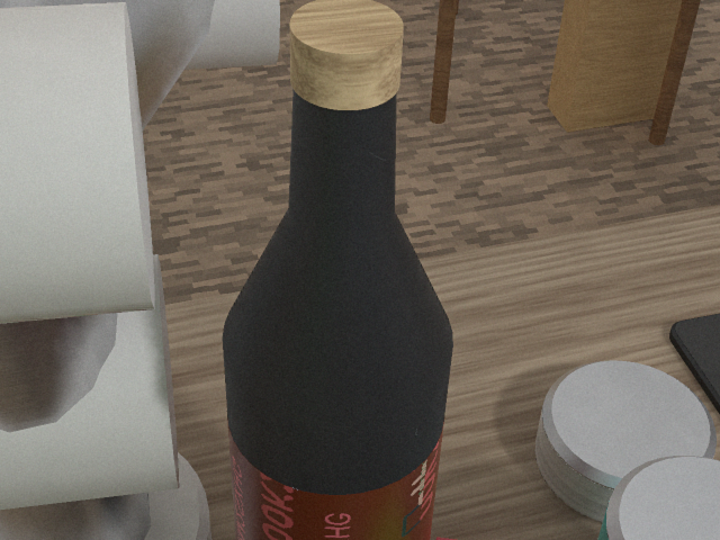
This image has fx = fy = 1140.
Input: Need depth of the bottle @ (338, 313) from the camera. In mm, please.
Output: 338
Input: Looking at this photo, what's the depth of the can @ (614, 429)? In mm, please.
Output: 549
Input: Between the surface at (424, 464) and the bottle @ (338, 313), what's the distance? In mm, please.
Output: 77
